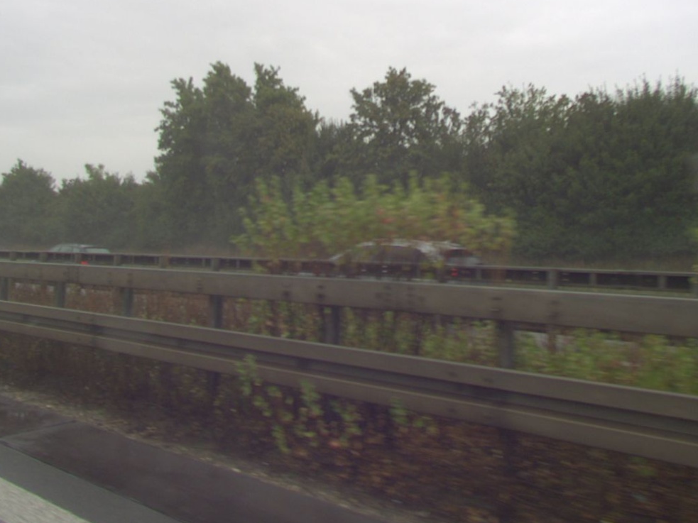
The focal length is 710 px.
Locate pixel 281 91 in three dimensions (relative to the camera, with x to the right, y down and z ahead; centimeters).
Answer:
(-422, -1022, 4327)

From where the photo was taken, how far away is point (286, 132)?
4044 cm

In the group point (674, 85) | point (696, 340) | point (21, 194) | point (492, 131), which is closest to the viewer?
point (696, 340)

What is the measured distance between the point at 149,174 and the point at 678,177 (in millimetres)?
34392

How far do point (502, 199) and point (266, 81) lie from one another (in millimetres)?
21347

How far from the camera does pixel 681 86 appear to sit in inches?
1096

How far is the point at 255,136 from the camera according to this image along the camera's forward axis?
42789 millimetres

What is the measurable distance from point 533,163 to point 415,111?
6.92m

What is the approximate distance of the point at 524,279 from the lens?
2904cm

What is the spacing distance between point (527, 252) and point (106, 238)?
33012mm

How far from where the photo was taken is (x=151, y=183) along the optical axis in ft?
173

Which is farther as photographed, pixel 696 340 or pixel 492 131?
pixel 492 131

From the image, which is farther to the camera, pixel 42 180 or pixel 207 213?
pixel 42 180

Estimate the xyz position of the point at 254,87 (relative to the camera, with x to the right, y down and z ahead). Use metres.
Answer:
(-6.31, -11.27, 46.51)

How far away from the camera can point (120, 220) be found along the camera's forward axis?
51.4 metres

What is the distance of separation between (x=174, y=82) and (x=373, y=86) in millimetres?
17120

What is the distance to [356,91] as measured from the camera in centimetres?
3525

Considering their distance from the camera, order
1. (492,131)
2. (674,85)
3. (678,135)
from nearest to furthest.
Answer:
(678,135) < (674,85) < (492,131)

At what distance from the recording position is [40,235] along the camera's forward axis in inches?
2267

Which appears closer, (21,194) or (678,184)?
(678,184)

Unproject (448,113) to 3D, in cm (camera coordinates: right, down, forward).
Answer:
(519, -753, 3694)

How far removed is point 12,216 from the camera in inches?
2343

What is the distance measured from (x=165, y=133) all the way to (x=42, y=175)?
23270mm
